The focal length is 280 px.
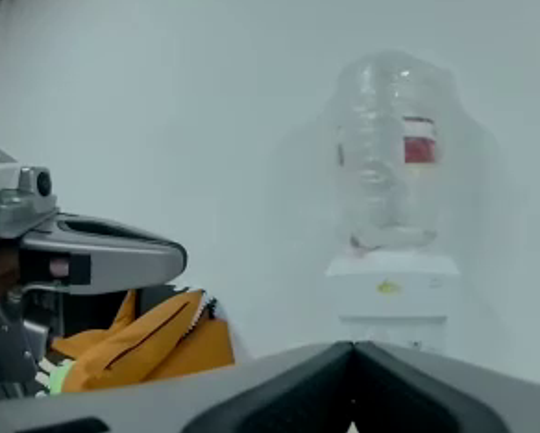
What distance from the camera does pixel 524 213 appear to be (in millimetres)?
614

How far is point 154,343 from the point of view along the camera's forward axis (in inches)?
29.58

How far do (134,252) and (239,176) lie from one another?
32.08 inches

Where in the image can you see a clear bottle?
[396,173]

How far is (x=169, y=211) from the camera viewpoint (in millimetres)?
1112

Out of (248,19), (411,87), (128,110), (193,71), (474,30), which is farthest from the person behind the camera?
(128,110)

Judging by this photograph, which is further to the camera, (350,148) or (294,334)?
(294,334)

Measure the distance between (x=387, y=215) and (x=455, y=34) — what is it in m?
0.629

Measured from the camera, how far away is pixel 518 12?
20.32 inches

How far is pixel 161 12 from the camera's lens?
3.414ft

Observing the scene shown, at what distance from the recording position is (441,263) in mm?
526

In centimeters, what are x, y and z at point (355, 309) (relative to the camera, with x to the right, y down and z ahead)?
(18.1, 20.8, 57.6)

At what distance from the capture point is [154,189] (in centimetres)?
112.8

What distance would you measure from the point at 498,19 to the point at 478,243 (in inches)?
28.79

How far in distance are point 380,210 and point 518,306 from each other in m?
0.640

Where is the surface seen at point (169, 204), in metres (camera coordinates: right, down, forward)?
(-0.390, -0.044, 1.107)

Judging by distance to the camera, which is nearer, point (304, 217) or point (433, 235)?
point (433, 235)

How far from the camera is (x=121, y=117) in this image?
3.832ft
